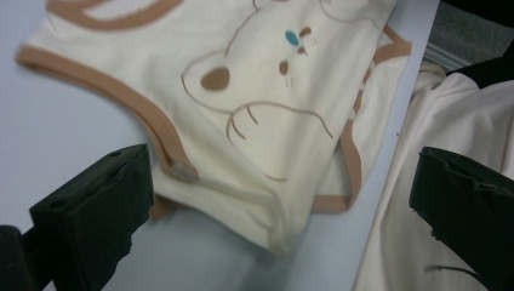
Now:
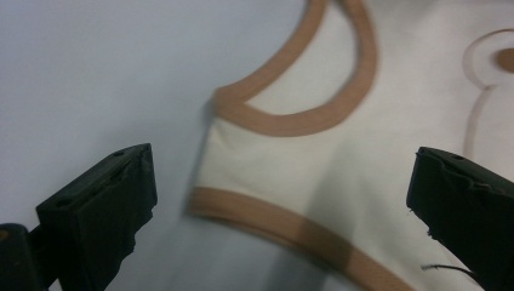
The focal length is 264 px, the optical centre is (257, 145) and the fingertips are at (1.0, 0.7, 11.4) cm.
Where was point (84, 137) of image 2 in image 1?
out of view
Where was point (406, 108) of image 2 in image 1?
[199, 19]
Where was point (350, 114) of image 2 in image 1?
[153, 22]
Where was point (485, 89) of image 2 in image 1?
[257, 10]
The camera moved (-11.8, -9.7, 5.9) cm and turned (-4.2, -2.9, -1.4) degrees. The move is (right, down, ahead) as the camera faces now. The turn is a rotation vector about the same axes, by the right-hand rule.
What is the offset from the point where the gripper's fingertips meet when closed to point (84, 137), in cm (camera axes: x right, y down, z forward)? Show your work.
Match in image 1: out of view, so can't triangulate
Depth by eye ≈ 12.5 cm
Right of the camera = (x - centre x) × depth / focal length = (84 - 257) × 12.5 / 264 = -8.2 cm
Down from the camera = (y - centre y) × depth / focal length = (137 - 145) × 12.5 / 264 = -0.4 cm
Offset = (right, down, depth) - fingertips = (-8.2, -0.4, 12.5) - (1.0, 0.7, 11.4) = (-9.2, -1.1, 1.1) cm
Is that point where the fingertips would close? no
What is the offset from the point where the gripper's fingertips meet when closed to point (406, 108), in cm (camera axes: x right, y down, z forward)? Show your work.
Match in image 1: (199, 19)
Lens distortion: small
Corrected for the turn = (199, 19) rotated by (4.2, 2.9, 1.4) degrees = (214, -6)
Disparity in x = 214 - 406 = -192 px
Pixels from centre = 214 - 257 = -43 px
Depth = (focal length × move right - pixels from centre × move ahead) / disparity = (264 × (-11.8) - (-43) × 5.9) / (-192) = (-3115.2 - (-253.7)) / (-192) = -2861.5 / (-192) = 14.9 cm
Right of the camera = (x - centre x) × depth / focal length = (406 - 257) × 14.9 / 264 = 8.4 cm
Down from the camera = (y - centre y) × depth / focal length = (108 - 145) × 14.9 / 264 = -2.1 cm
Offset = (right, down, depth) - fingertips = (8.4, -2.1, 14.9) - (1.0, 0.7, 11.4) = (7.4, -2.8, 3.5) cm
Is that point where the fingertips would close? no
